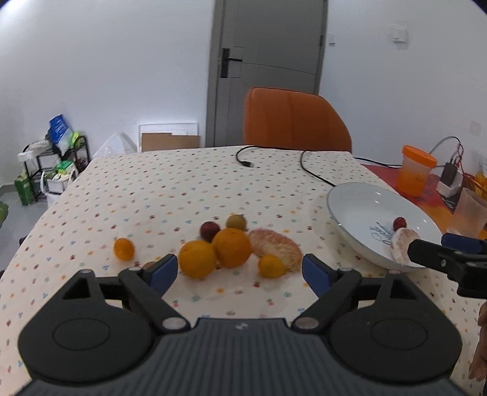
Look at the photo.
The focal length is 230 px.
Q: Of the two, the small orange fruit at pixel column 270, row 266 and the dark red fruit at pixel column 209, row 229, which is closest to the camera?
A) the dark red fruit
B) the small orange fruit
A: B
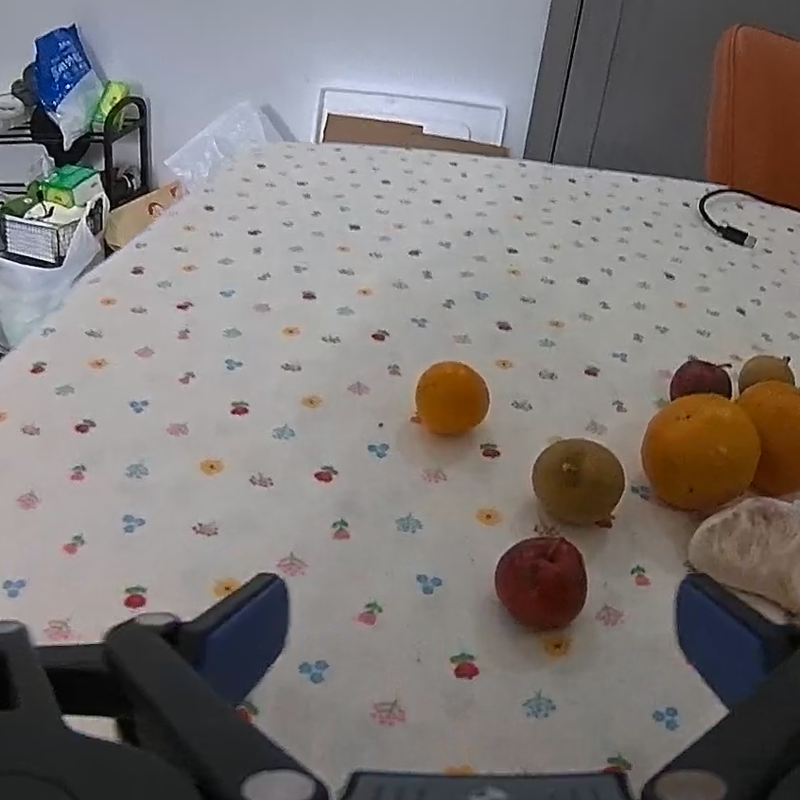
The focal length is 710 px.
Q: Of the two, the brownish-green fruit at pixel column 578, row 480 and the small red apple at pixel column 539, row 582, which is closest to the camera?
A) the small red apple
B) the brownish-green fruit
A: A
